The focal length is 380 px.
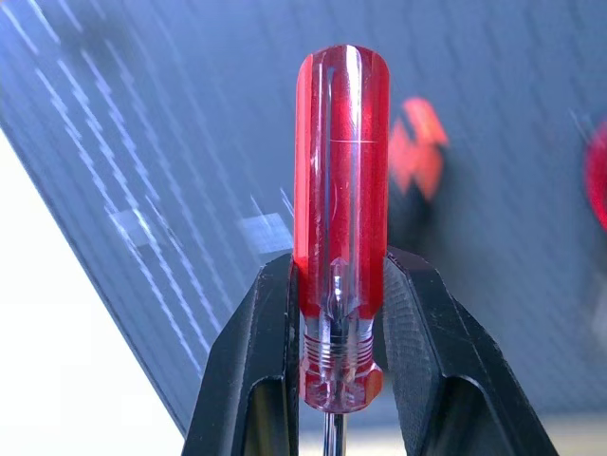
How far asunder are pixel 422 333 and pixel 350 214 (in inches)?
1.35

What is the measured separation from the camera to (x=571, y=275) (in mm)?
295

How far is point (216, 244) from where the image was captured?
0.350 m

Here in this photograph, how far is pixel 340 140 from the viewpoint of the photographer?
88 millimetres

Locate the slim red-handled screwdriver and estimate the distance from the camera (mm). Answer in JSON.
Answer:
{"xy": [341, 191], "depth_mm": 89}

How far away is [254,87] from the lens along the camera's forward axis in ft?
0.957

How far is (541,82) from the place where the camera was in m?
0.247

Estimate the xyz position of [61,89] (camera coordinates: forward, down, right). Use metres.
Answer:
(0.325, -0.122, -0.213)

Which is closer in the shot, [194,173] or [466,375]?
[466,375]

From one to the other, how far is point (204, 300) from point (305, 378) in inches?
11.71

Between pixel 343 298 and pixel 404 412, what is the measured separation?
0.028 metres

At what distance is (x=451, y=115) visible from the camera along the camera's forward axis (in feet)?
0.870

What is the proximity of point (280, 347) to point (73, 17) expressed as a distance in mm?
354

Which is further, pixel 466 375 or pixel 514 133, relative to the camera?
pixel 514 133

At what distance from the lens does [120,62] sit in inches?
12.00

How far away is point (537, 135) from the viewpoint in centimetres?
26.0

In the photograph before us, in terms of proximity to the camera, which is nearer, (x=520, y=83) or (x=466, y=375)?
(x=466, y=375)

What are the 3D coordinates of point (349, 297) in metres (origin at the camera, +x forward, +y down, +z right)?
(0.091, 0.017, 0.012)
